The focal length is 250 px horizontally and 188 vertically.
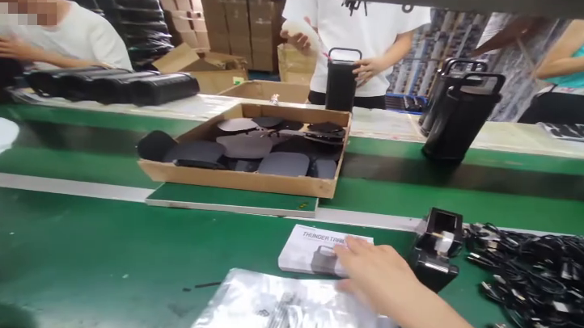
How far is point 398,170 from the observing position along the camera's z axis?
1.126 meters

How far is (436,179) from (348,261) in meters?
0.533

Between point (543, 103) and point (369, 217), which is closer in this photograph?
point (369, 217)

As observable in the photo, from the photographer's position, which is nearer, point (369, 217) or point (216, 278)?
point (216, 278)

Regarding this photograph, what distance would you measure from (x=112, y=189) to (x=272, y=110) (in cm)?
49.1

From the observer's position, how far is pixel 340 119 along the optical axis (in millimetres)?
755

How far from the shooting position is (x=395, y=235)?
38.7 cm

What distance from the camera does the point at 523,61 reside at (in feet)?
6.944

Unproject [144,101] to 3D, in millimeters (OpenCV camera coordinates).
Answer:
(-484, -276, 1002)

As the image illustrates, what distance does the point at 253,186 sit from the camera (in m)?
0.458

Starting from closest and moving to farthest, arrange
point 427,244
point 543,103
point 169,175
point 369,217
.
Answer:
point 427,244 < point 369,217 < point 169,175 < point 543,103

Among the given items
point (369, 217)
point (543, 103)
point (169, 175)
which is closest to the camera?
point (369, 217)

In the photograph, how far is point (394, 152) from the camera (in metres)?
1.082

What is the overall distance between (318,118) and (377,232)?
1.678 ft

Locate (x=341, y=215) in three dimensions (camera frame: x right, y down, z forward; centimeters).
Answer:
(9.4, 12.8, 45.5)

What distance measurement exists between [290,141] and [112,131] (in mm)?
842

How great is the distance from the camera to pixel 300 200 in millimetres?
448

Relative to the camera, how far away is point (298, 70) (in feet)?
6.265

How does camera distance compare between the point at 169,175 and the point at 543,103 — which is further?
the point at 543,103

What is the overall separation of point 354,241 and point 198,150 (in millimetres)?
369

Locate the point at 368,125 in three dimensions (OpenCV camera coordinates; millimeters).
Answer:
(262, -170, 836)

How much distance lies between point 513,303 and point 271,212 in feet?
1.257

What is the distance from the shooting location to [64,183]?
486mm
